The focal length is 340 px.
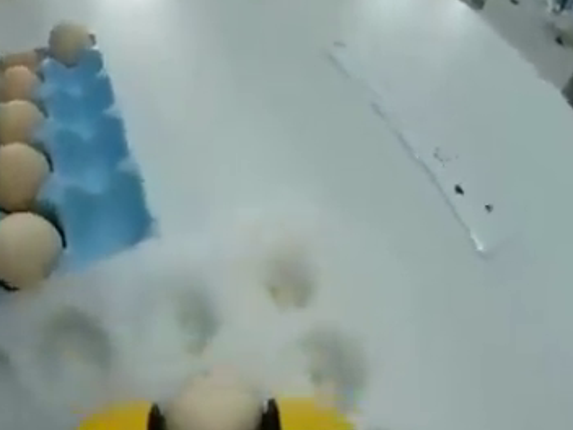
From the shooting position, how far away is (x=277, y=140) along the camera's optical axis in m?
0.243

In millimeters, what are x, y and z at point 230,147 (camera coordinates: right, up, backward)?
(-37, 47, -230)

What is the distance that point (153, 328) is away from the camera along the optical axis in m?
0.133

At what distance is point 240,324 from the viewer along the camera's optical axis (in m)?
0.143

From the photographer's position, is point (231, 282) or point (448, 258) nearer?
point (231, 282)

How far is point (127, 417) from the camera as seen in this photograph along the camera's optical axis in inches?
3.04

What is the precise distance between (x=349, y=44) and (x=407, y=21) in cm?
19.3

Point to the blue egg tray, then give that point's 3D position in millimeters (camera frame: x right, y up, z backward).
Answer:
(93, 175), at (-110, 25, -174)

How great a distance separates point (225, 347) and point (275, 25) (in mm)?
347

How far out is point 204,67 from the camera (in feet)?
0.911

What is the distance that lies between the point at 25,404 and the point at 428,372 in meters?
0.214

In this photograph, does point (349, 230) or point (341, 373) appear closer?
point (341, 373)

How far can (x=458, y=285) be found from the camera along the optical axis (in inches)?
8.35

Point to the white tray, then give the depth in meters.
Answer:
(300,329), 0.150 meters

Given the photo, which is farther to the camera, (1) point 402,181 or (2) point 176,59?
(2) point 176,59

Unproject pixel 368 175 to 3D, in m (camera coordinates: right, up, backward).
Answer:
(0.061, 0.029, -0.245)

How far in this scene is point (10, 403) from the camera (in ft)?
0.324

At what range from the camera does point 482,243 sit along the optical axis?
0.782 ft

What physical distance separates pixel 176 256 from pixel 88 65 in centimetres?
19.2
